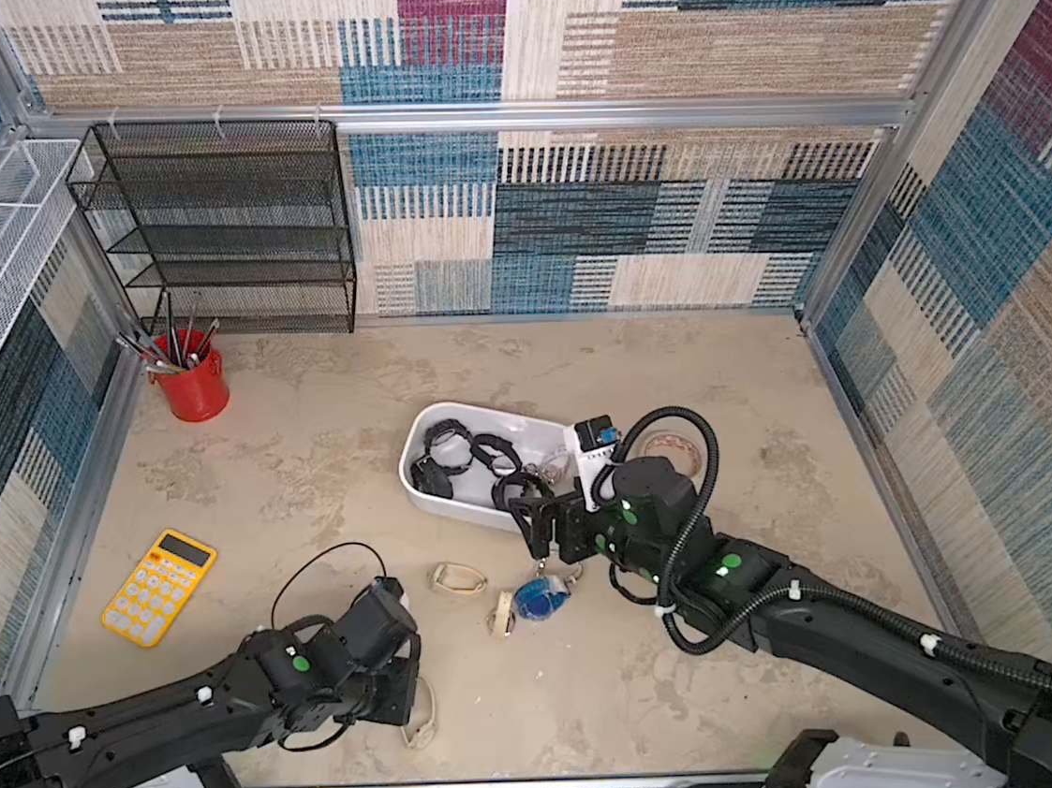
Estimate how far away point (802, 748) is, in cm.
68.6
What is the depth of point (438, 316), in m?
1.263
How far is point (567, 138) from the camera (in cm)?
101.7
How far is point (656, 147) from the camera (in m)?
1.033
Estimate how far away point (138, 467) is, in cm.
105.2
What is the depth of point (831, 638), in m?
0.524
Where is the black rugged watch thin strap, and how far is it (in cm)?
(449, 444), 106.8 cm
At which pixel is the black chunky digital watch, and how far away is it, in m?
(428, 477), 0.962 m
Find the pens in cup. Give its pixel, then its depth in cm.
(169, 354), 106.8 cm
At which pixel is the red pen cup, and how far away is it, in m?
(200, 393), 1.103 m
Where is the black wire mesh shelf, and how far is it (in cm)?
(230, 225), 112.1 cm
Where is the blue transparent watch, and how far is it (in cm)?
(538, 598), 85.4 cm
